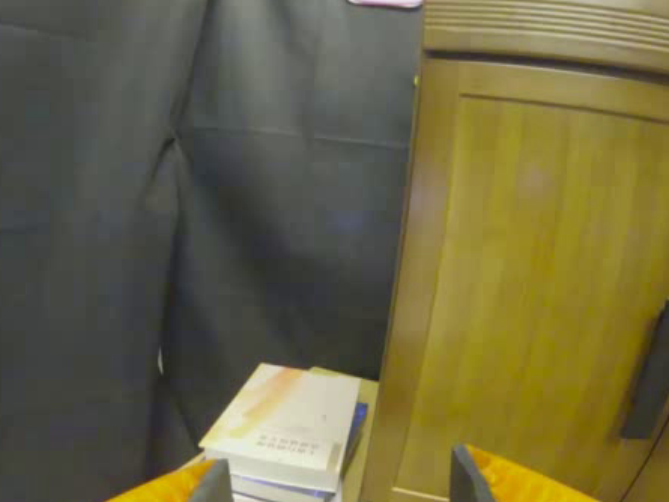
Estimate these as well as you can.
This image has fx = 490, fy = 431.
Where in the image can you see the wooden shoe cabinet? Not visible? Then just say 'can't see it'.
[564, 283]
